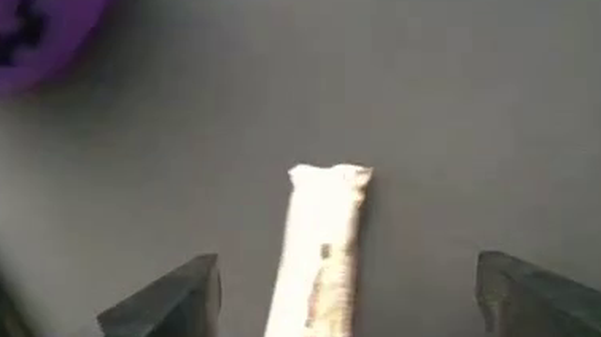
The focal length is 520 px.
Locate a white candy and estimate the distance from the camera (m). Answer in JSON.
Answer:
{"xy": [318, 293], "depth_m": 0.148}

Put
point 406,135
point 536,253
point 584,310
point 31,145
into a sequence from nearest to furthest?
1. point 584,310
2. point 536,253
3. point 406,135
4. point 31,145

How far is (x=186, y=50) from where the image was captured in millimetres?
209

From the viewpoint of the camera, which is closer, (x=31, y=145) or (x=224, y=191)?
(x=224, y=191)

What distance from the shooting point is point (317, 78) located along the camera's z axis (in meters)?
0.19

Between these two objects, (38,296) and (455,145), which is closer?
(455,145)

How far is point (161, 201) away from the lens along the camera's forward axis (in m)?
0.20

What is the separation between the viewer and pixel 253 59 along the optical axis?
0.646ft

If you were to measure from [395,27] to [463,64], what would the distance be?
0.090ft

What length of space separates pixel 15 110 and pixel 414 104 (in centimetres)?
17.8

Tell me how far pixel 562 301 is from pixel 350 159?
3.99 inches

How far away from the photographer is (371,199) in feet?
0.55

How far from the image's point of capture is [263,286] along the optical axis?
0.571 ft

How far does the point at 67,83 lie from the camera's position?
22.6 cm

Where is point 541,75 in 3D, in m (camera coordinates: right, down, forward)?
(0.074, -0.029, 0.160)

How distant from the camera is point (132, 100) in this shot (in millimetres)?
212

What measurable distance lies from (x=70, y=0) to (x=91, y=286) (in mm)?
119

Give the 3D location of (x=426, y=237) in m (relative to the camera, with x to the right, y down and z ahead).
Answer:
(0.039, 0.022, 0.160)
